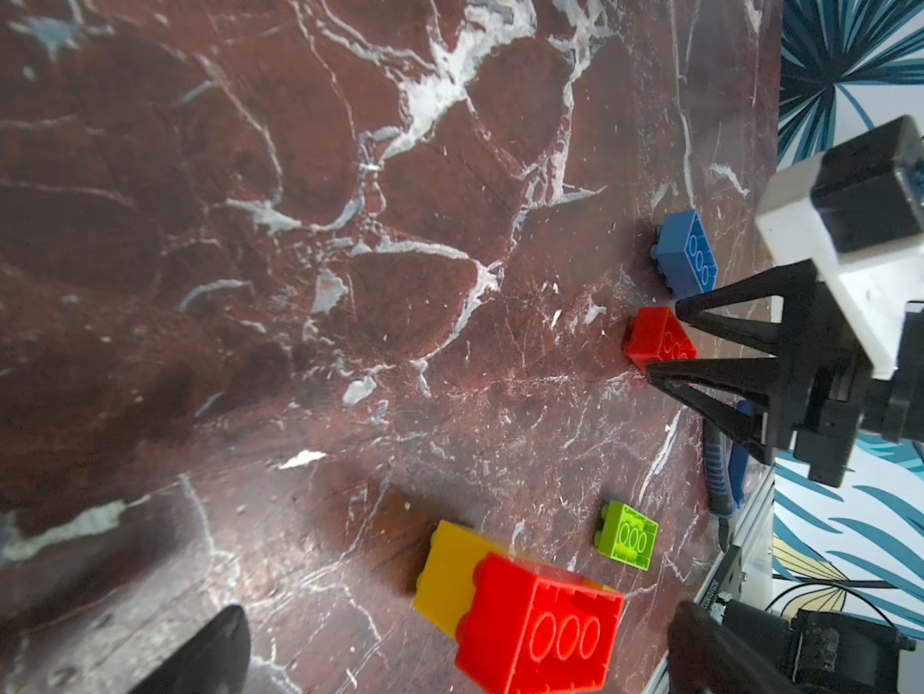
gripper lateral delta to the square lime-green brick near (627, 535) (inches; positive means left): -4.2
lateral correction for the blue block near (682, 255): right
jaw tip to the yellow brick near (457, 548) distance (inches): 2.5
